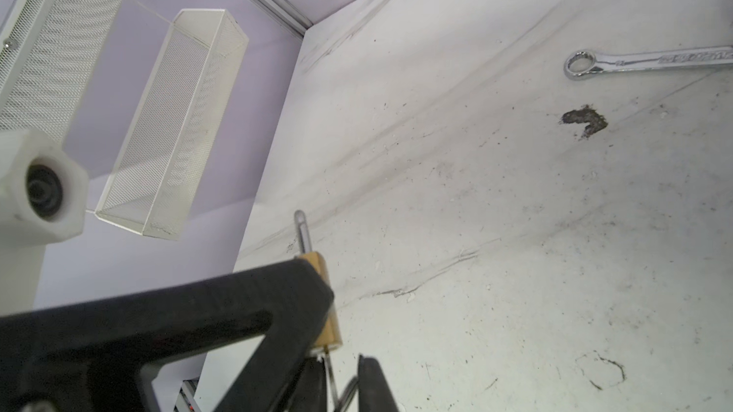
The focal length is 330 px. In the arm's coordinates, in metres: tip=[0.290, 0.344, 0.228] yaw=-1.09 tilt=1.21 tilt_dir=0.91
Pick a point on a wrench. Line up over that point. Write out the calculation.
Wrench: at (666, 57)
Going straight down, the gripper lands at: (335, 376)
Error right in the picture ≈ 0.125 m
Error up in the picture ≈ 0.186 m
Picture right, in the arm's axes = (cos(yaw), sin(yaw)) = (cos(-1.09), sin(-1.09)) = (0.462, -0.887)
Picture up, in the arm's axes = (-sin(yaw), cos(yaw)) = (0.887, 0.462)
Move = error right × picture right + error up × picture up = 0.125 × (0.462, -0.887) + 0.186 × (0.887, 0.462) = (0.223, -0.025) m
New position = tip + move = (0.290, 0.344) + (0.223, -0.025) = (0.513, 0.319) m
Length of the move = √(0.223² + (-0.025)²) = 0.224 m
Already lined up (within 0.02 m)? 0.224 ≥ 0.02, so no
